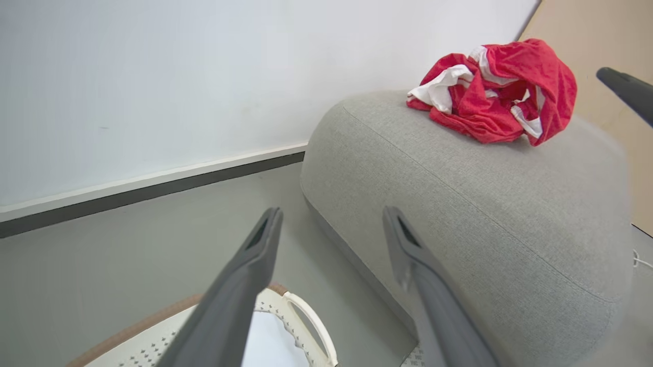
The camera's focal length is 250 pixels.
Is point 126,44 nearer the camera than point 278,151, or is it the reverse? point 126,44
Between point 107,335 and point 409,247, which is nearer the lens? point 409,247
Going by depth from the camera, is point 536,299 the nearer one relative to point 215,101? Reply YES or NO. YES
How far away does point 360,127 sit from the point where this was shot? approx. 440 millimeters
